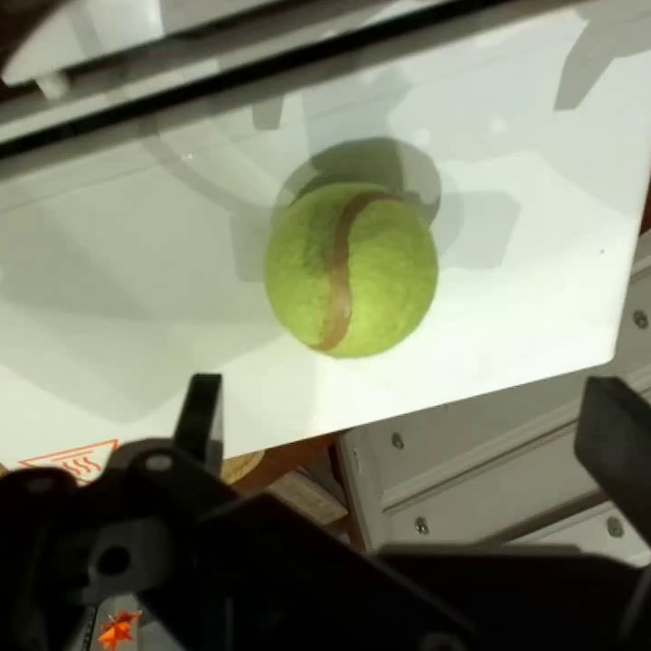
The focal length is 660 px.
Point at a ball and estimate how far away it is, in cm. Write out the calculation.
Position in the image: (351, 254)
Edge pixels: (351, 183), (351, 357)
Size in pixels = 357 - 183 = 174 px
Physical size: about 6.2 cm
Depth = focal length * physical size / size in pixels = 660 * 6.2 / 174 = 23.5 cm
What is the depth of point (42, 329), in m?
0.292
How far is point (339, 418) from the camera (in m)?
0.376
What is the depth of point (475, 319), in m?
0.326
